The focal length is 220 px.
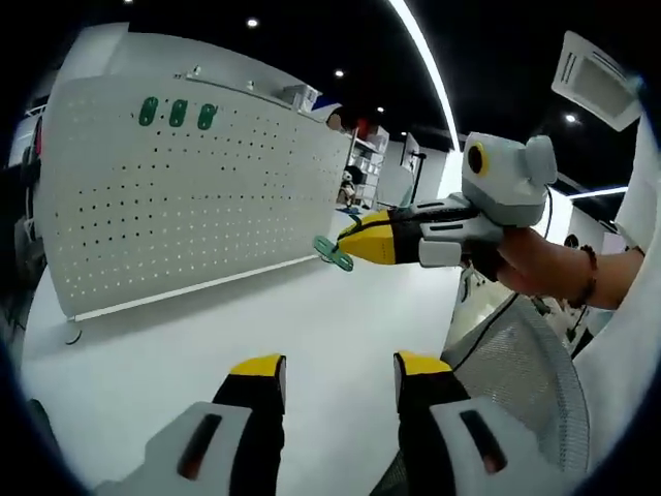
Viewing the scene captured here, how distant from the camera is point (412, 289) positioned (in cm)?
59.3

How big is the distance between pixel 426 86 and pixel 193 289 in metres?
4.096

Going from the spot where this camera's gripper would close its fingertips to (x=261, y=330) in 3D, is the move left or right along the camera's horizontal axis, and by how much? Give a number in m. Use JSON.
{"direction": "left", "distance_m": 0.116}

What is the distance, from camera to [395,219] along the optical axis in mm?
175

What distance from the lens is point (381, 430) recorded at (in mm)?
193

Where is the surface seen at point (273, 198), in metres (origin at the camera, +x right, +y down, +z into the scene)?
(-0.135, -0.117, 0.448)

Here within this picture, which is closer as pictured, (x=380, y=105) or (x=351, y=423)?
(x=351, y=423)

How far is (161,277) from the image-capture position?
0.292 meters

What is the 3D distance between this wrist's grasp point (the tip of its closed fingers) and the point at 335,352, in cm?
21.5

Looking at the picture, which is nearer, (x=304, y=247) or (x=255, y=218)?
(x=255, y=218)

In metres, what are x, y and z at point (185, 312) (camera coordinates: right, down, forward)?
(-0.254, 0.100, 0.296)

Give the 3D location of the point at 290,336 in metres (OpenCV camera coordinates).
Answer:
(-0.072, 0.132, 0.326)

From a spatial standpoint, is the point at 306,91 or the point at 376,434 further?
the point at 306,91

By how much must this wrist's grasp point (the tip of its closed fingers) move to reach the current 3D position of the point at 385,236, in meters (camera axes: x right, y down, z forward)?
(0.039, -0.063, 0.032)

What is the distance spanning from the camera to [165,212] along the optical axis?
0.266m

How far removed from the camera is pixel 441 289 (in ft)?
2.077

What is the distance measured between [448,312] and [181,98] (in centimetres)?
71.9

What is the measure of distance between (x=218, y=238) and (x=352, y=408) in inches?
14.26

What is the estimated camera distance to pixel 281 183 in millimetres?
449

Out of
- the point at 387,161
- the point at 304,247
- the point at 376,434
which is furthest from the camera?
the point at 387,161

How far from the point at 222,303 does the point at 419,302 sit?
1.511 feet

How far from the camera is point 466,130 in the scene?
3.755 m

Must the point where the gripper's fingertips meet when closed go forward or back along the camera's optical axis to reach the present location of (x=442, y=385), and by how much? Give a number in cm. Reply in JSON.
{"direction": "back", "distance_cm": 5.2}

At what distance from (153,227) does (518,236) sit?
0.455 meters

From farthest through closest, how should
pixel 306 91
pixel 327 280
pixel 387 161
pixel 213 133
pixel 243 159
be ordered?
pixel 387 161, pixel 306 91, pixel 327 280, pixel 243 159, pixel 213 133

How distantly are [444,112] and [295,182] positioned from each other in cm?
362.9

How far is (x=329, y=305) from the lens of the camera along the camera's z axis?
17.20 inches
